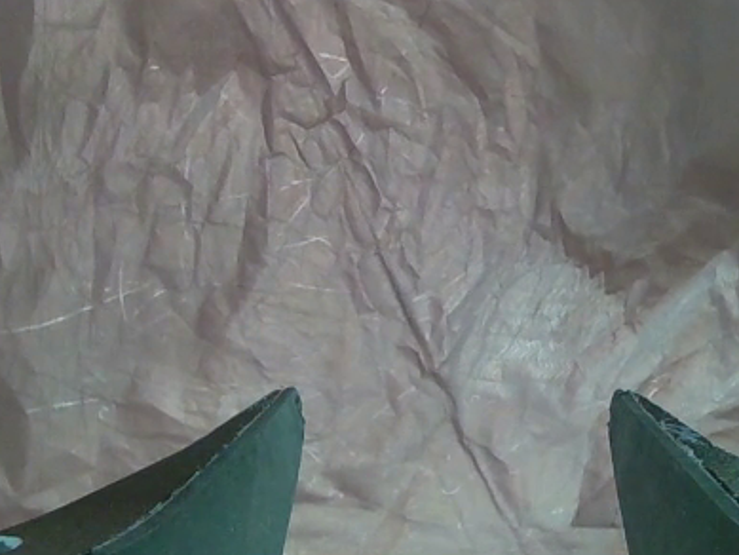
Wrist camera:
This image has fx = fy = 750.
Range to the crinkled paper at (384,196)? Reply in plain English.
0.311 metres.
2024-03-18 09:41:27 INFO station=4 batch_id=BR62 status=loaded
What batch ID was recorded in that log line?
BR62
Say how far the spot at pixel (698,103) is from the crinkled paper at (384,196). Reply in plain English.
Around 0.192 metres.
Depth estimate for the spot at pixel (624,187), please. Reply in plain English.
Maybe 0.372 metres.
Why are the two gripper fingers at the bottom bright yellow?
They aren't yellow; the gripper fingers are dark green.
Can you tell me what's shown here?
Two dark green gripper fingers reach in from the bottom corners in front of a wrinkled, pale pinkish sheet that fills the view.
Along the viewing direction, how far away is the spot at pixel (502,500)? Reply in plain English.
Its depth is about 0.378 metres.
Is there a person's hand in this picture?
No, there isn't.
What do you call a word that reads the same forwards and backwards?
A palindrome
